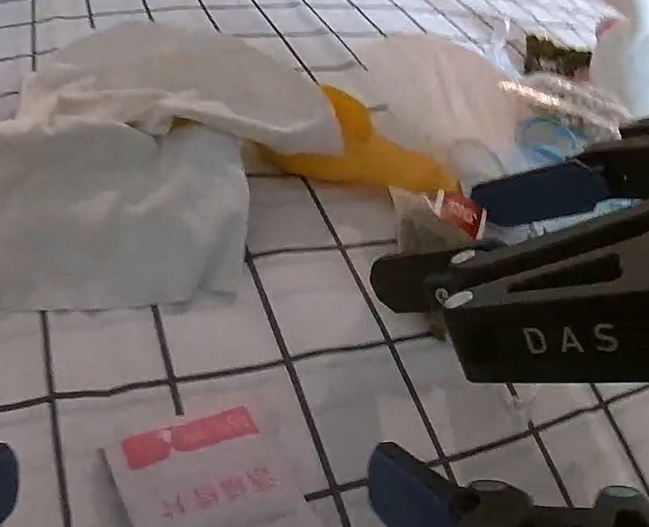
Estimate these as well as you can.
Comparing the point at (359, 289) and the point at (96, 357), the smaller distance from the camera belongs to the point at (96, 357).
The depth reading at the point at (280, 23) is 38.5 cm.
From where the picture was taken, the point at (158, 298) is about 20.4 cm away.
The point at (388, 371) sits 20.4 cm from the camera.
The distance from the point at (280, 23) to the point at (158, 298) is 25.2 cm.
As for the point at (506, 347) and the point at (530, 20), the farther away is the point at (530, 20).
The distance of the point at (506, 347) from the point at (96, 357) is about 12.9 cm.
